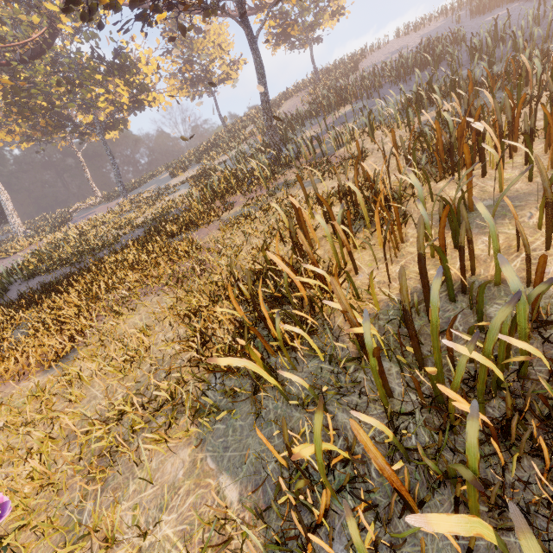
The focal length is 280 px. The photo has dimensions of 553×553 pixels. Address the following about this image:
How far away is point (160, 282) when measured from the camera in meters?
6.83

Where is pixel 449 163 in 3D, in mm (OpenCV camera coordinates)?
(3610, -2350, 5762)

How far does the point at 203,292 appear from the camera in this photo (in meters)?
5.86

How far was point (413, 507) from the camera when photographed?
5.98ft

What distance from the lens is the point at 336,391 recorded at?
2.89 meters

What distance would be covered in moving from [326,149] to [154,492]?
12.1 meters

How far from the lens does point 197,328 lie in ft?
15.0

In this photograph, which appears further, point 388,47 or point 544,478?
point 388,47

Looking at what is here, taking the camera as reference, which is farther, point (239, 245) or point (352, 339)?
point (239, 245)

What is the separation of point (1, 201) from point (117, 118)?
779 inches

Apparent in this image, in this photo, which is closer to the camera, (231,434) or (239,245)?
(231,434)

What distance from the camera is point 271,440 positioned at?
9.24 ft

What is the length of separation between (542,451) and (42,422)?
648cm

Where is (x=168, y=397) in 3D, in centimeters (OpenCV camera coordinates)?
(-145, 161, 369)

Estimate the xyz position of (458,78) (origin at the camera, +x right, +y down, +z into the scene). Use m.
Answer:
(5.70, -6.21, 8.66)

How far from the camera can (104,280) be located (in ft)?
27.3

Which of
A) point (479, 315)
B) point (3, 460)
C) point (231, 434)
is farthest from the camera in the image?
point (3, 460)

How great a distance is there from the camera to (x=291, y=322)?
403cm

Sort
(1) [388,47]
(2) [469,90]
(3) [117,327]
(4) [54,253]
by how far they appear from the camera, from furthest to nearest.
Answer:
(1) [388,47]
(4) [54,253]
(2) [469,90]
(3) [117,327]

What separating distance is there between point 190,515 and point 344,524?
1.49m

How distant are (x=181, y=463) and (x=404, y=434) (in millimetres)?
2389

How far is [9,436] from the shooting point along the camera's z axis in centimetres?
452

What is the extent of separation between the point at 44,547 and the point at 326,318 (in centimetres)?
393
